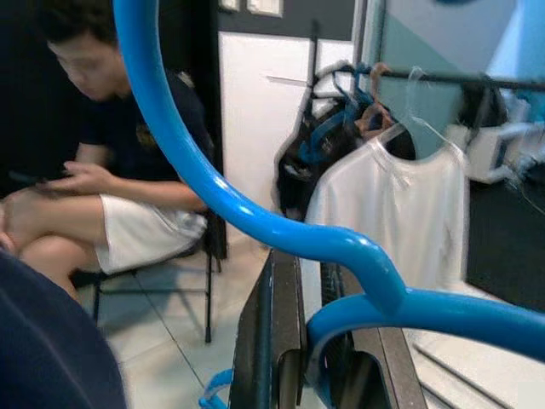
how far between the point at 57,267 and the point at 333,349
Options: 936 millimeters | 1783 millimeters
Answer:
936 millimeters
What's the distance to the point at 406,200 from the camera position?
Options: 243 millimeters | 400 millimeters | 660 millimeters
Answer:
660 millimeters
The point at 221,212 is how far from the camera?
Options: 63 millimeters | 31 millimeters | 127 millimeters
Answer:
63 millimeters
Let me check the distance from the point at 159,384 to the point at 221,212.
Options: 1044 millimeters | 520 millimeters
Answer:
1044 millimeters
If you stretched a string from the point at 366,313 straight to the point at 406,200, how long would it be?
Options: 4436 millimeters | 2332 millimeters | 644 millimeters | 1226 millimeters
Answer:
644 millimeters
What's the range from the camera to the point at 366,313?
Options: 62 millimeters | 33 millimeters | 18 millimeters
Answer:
62 millimeters
